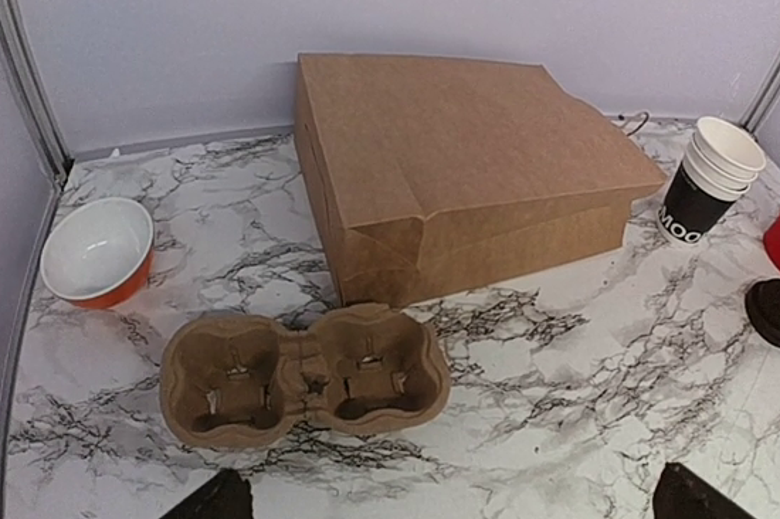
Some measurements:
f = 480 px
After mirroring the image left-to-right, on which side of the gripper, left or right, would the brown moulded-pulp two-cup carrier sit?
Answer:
right
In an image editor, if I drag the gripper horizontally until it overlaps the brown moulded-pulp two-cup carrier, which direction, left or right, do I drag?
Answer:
left
